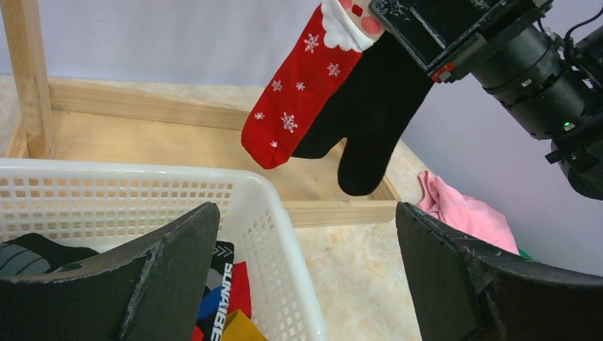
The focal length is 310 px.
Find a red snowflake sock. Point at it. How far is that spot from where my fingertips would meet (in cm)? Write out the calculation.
Where the fingertips would meet: pixel (306, 210), depth ~ 14.9 cm
Red snowflake sock: pixel (342, 31), depth ~ 29.9 cm
Ahead = object depth - fingertip depth = 29.9 - 14.9 = 15.0 cm
Right of the fingertips ~ 3.5 cm
Down from the fingertips ~ -15.5 cm
Straight-line distance = sqrt(ahead**2 + right**2 + down**2) = sqrt(15.0**2 + 3.5**2 + (-15.5)**2) = 21.9 cm
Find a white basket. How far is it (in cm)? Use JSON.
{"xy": [91, 204], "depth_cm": 32.0}
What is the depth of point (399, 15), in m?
0.273
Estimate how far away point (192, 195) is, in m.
0.366
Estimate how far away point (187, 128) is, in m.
0.541
